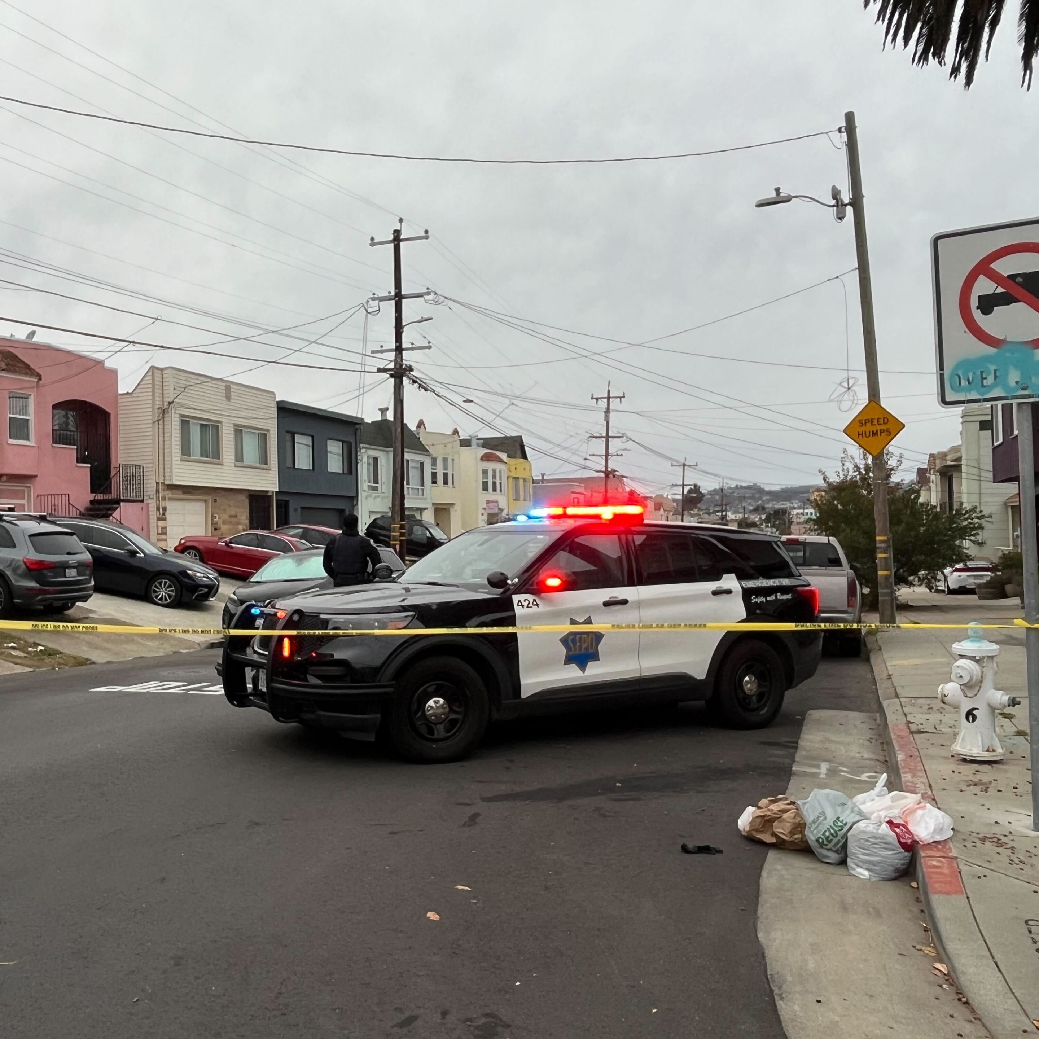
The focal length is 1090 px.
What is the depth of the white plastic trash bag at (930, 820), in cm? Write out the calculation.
Endpoints: (903, 821), (953, 821)
Physical size ~ 24.1 cm
Size in pixels = 953 - 903 = 50 px
Depth = focal length * physical size / size in pixels = 1090 * 24.1 / 50 = 525.4 cm
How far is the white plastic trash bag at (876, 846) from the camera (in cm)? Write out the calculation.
Endpoints: (846, 850), (912, 850)
Physical size ~ 31.8 cm
Size in pixels = 912 - 846 = 66 px
Depth = focal length * physical size / size in pixels = 1090 * 31.8 / 66 = 525.2 cm
